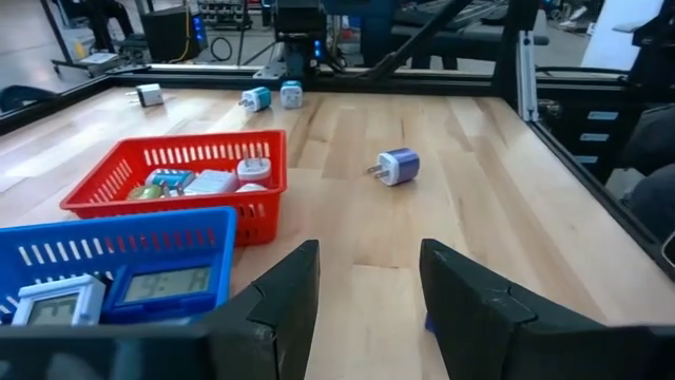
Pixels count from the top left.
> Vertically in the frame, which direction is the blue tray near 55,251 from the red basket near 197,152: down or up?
down
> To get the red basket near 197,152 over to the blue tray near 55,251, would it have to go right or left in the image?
left
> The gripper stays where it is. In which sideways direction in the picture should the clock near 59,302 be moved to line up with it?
right
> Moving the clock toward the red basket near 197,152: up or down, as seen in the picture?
up
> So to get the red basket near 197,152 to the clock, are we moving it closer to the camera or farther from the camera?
closer
